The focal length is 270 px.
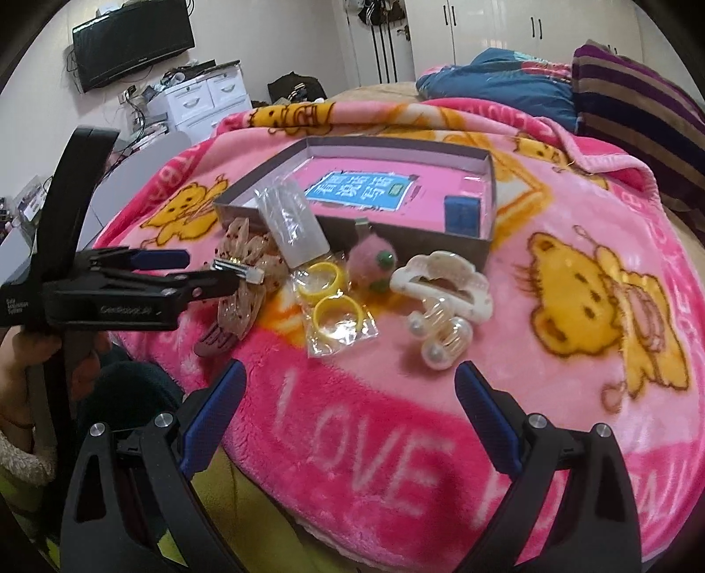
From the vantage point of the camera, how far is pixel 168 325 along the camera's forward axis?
0.400 feet

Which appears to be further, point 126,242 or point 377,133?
point 377,133

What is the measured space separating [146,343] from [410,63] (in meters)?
3.40

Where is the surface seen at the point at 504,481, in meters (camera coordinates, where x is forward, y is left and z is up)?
(0.107, -0.088, -0.109)

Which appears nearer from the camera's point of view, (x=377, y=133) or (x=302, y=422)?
(x=302, y=422)

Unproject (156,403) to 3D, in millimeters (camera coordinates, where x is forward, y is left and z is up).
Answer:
(162, 157, -91)

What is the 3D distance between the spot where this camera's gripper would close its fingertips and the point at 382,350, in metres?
0.06

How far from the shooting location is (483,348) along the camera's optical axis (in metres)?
0.17

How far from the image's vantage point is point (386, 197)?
30.0 centimetres

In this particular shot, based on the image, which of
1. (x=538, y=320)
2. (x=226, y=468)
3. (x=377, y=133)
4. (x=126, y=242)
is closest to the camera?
(x=226, y=468)

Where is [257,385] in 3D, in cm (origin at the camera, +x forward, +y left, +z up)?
(17.7, 6.7, -6.8)

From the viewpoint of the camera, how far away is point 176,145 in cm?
97.0

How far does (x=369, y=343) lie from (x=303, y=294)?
0.07 metres

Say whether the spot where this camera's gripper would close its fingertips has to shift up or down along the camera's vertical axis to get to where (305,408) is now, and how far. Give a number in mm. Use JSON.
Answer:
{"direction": "down", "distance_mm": 41}

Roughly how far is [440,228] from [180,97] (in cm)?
149.4

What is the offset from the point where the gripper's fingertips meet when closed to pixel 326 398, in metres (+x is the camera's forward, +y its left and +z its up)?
(0.037, 0.017, -0.034)

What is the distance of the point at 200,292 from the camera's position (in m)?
0.15

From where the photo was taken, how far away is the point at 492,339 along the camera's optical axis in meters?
0.17

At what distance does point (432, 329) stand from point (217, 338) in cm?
16.4

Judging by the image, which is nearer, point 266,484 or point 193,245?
point 266,484

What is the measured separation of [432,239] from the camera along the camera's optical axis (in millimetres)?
199

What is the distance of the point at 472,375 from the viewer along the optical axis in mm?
97

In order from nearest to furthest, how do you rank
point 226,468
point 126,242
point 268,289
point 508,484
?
point 508,484, point 226,468, point 268,289, point 126,242

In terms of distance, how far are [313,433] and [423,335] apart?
0.09m

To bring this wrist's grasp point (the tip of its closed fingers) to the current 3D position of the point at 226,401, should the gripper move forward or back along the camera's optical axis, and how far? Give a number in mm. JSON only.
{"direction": "back", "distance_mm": 39}

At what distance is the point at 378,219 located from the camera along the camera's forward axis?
0.27m

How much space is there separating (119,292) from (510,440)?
0.18 meters
